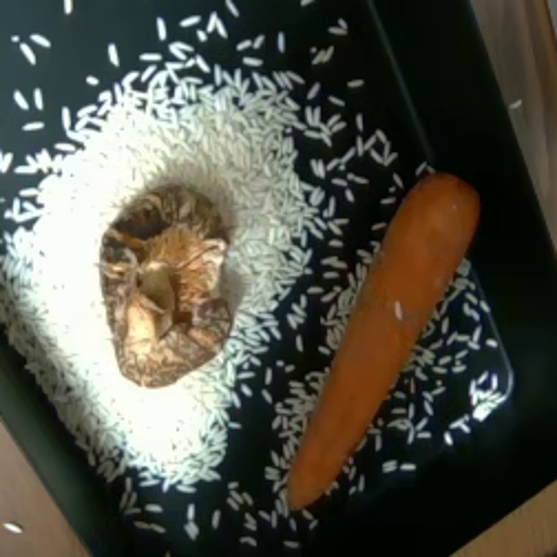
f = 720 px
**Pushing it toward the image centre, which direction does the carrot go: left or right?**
left

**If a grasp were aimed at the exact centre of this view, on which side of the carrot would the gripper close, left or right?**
left

